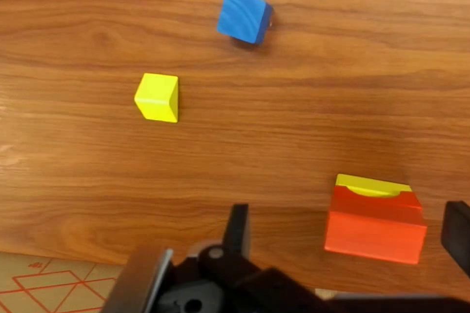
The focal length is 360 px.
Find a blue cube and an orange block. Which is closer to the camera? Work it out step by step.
Blue cube: at (251, 26), depth ≈ 25.9 cm
Orange block: at (375, 224), depth ≈ 23.2 cm
Depths: 23.2 < 25.9
Closer: orange block
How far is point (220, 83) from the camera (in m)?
0.305
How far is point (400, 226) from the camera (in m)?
0.230
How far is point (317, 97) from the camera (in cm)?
29.8
